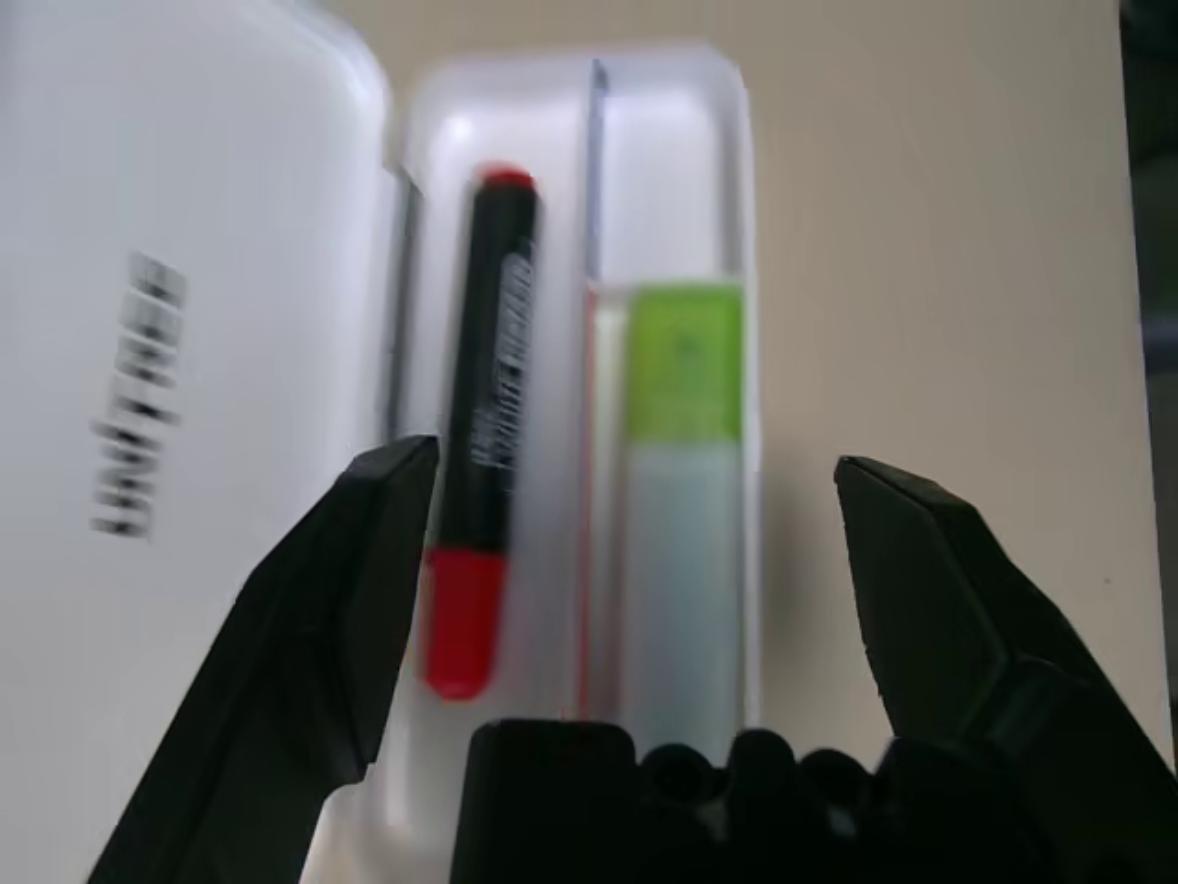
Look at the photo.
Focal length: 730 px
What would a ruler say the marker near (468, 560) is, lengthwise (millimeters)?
approx. 126 mm
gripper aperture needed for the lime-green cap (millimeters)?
approx. 25 mm
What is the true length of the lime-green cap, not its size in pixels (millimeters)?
approx. 38 mm
